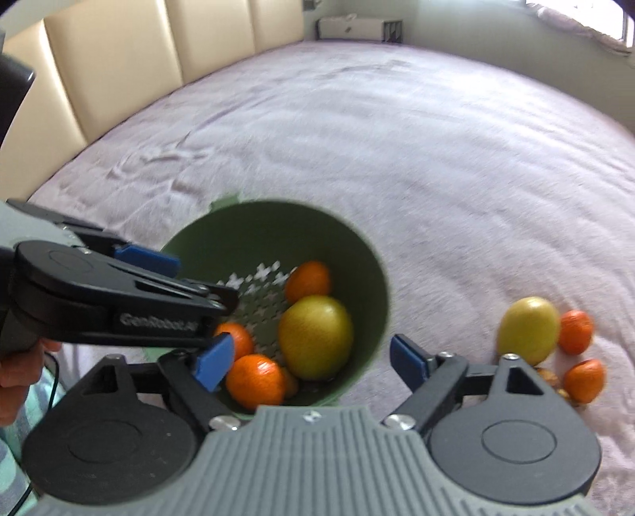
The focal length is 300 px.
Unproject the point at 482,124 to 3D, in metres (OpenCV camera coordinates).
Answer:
(0.383, -0.323, 0.538)

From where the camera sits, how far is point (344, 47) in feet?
3.910

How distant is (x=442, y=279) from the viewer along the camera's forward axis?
11.59 inches

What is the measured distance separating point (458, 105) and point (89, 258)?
2.636ft

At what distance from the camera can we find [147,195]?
1.498 feet

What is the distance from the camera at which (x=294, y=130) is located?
54.5 centimetres

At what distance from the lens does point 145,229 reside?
397mm

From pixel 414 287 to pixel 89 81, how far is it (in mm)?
1104

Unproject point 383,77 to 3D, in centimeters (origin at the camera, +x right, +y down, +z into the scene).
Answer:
(22.0, -59.2, 77.3)

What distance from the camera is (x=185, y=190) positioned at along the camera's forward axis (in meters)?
0.446

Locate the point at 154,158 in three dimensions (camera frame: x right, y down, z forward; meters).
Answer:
(-0.346, -0.238, 0.551)

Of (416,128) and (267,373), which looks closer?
(267,373)

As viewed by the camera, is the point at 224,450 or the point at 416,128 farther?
the point at 416,128

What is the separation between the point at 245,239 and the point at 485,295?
26.0cm

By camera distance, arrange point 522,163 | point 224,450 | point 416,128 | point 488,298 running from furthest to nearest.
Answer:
point 416,128 > point 522,163 > point 488,298 > point 224,450

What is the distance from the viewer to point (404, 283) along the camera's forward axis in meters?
0.297

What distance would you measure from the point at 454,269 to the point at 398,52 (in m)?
1.277

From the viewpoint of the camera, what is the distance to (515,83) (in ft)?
2.666

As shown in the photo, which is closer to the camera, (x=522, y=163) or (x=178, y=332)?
(x=178, y=332)

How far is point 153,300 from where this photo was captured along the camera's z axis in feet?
0.305

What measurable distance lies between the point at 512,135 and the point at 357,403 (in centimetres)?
63.7

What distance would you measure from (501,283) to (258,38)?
1537 millimetres

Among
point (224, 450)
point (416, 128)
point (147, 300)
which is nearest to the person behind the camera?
point (224, 450)
